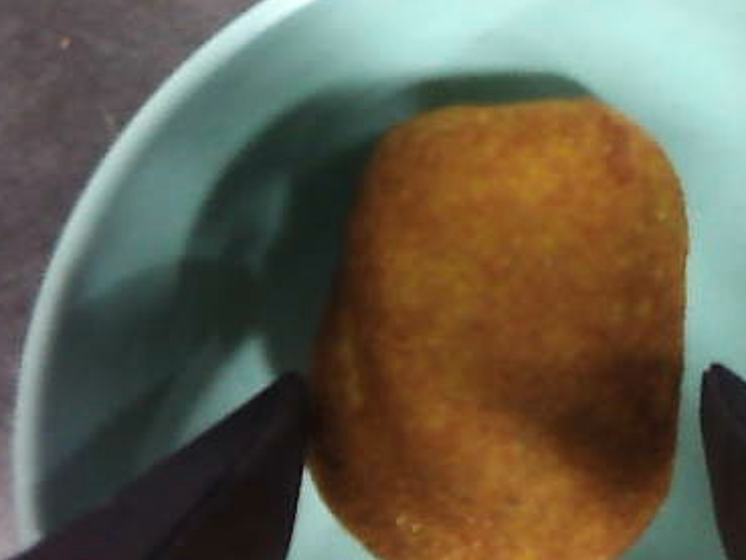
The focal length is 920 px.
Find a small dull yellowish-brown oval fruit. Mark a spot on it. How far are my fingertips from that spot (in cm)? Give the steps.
Where the fingertips would meet: pixel (515, 395), depth ≈ 12.3 cm
Small dull yellowish-brown oval fruit: pixel (504, 344), depth ≈ 11.3 cm
Ahead = object depth - fingertip depth = 11.3 - 12.3 = -1.0 cm
Right of the fingertips ≈ -0.2 cm
Down from the fingertips ≈ -0.9 cm
Straight-line distance = √(ahead² + right² + down²) = √((-1.0)² + (-0.2)² + (-0.9)²) = 1.4 cm
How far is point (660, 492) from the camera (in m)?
0.123
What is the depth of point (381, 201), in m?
0.121
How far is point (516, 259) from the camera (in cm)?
11.4
